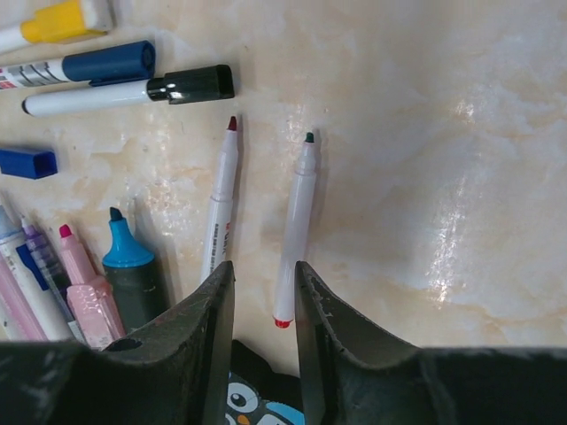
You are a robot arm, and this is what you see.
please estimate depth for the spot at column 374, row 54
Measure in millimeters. 134
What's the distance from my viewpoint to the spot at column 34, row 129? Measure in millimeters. 186
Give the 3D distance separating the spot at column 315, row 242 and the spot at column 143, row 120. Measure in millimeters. 92
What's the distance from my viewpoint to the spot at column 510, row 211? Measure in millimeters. 137
